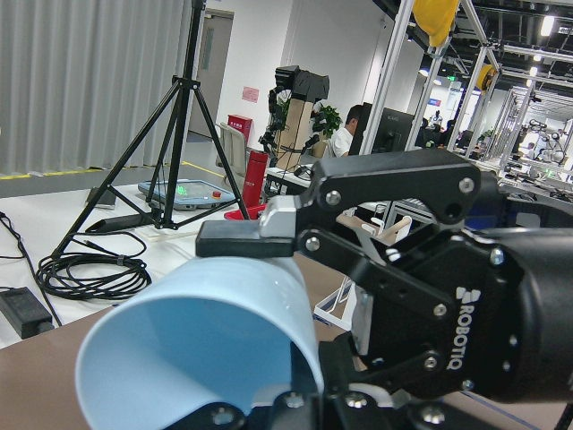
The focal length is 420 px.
Input: Need to know the nearer one: the spot at 308,379 or the spot at 440,231. Answer in a sentence.
Output: Comparing how far the spot at 308,379 and the spot at 440,231 are from the camera, the nearer is the spot at 308,379.
Input: What's the length of the vector from the spot at 440,231 to the spot at 145,284, in centimetres? Answer in a sentence.
Output: Measured point to point, the spot at 440,231 and the spot at 145,284 are 80.0 cm apart.
Input: Next: the spot at 224,247 or the spot at 193,354, which is closer to the camera? Answer in a sentence.
Output: Comparing the spot at 224,247 with the spot at 193,354, the nearer to the camera is the spot at 224,247.
Input: Is the spot at 441,312 or the spot at 145,284 the nearer one? Answer in a sentence.
Output: Of the spot at 145,284 and the spot at 441,312, the one nearer the lens is the spot at 441,312.
Input: Camera distance of the spot at 33,235, in centimetres? Answer in a sentence.
Output: The camera is separated from the spot at 33,235 by 96.8 cm.
Input: How distant is the spot at 441,312 from the spot at 193,354, in centimetres? Answer in a sentence.
Output: The real-world distance between the spot at 193,354 and the spot at 441,312 is approximately 10.8 cm.
Input: Between the spot at 224,247 and the spot at 33,235, what's the distance, in centimetres? Answer in a sentence.
Output: The spot at 224,247 and the spot at 33,235 are 98.9 cm apart.
